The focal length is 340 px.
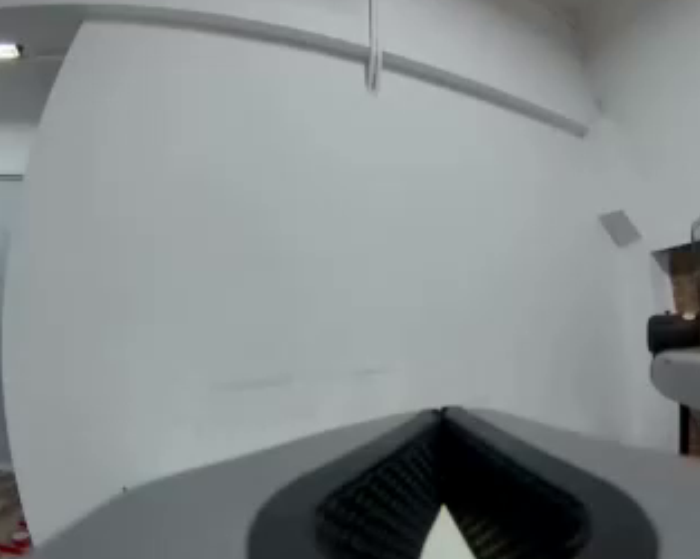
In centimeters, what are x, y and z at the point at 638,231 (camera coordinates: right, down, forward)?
(140.8, -22.0, 127.0)

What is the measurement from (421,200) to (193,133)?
742mm

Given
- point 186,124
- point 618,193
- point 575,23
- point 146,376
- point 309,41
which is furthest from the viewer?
point 575,23

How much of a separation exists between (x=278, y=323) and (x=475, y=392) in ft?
2.176

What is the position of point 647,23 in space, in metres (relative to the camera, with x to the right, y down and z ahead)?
(1.586, -1.440, 1.095)

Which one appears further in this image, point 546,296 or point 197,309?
point 546,296

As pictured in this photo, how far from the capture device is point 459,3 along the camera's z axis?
4.167 ft

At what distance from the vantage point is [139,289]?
831mm

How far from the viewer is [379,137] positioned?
1093 mm

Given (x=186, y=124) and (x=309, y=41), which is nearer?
(x=186, y=124)

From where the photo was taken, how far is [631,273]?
135.2 centimetres

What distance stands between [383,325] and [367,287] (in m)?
0.122

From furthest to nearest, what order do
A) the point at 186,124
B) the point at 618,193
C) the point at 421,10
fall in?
the point at 618,193 > the point at 421,10 > the point at 186,124

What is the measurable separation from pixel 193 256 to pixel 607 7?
2.596 m

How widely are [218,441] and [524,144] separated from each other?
1.593m

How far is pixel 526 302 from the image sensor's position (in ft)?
3.831

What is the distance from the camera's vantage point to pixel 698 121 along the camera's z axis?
0.946 metres

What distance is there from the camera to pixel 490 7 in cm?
134.6

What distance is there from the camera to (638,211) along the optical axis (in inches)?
51.15

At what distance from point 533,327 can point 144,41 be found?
1698mm

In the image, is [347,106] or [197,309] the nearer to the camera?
[197,309]

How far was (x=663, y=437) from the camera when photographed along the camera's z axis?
1.124m

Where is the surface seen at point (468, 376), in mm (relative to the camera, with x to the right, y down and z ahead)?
(379, 328, 1045)
